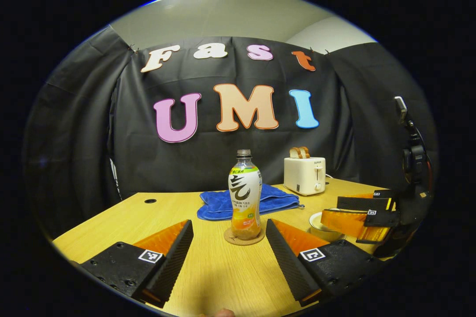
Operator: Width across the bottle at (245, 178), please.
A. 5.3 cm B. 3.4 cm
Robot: A.
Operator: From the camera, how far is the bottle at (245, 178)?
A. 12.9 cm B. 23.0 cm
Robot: B.
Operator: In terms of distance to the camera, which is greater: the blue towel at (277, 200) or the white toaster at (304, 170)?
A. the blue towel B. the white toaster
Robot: B.
